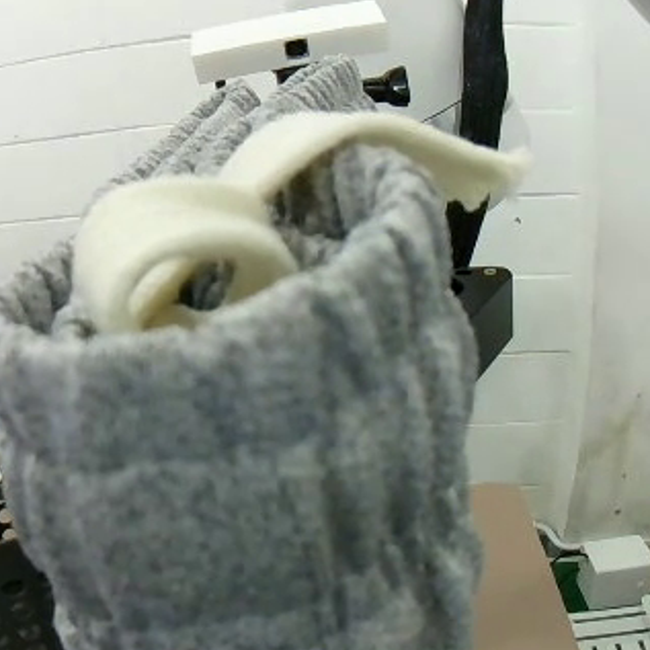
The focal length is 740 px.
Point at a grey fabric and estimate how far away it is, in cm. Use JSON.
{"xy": [236, 493], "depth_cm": 6.2}
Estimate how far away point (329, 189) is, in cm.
7.8
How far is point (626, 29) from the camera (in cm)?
125.9
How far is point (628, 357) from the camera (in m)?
1.531
